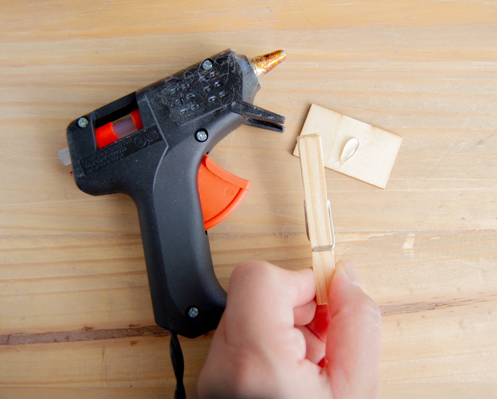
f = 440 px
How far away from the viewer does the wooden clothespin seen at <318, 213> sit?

That's 18.2 centimetres.

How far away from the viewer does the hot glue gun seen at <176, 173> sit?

That's 18.5 centimetres.

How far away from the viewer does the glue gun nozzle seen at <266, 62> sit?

That's 19.3 centimetres.

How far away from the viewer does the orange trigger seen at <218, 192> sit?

That's 19.8 centimetres.

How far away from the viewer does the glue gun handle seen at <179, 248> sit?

That's 18.3 centimetres.

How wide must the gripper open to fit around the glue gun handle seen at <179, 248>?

That'd be about 2.6 centimetres.

